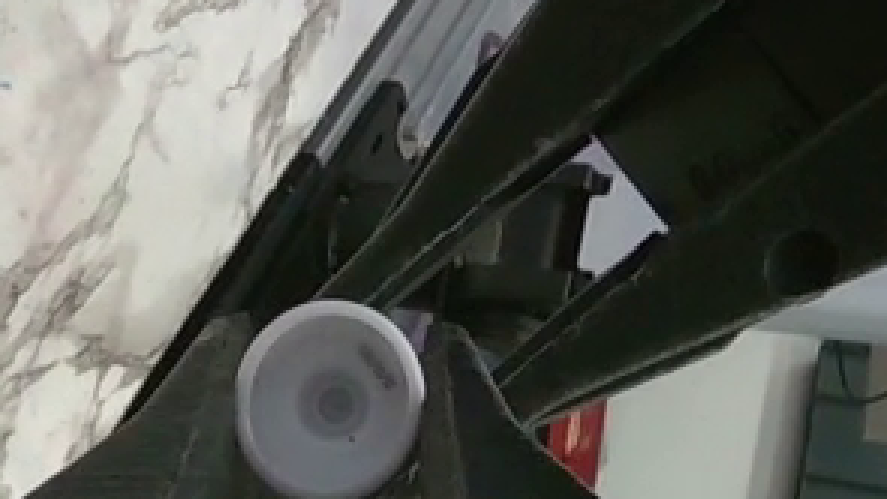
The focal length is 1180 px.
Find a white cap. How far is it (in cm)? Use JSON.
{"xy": [329, 377], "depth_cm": 11.8}
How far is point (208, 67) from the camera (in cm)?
49.9
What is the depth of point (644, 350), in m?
0.157
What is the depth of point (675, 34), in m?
0.145
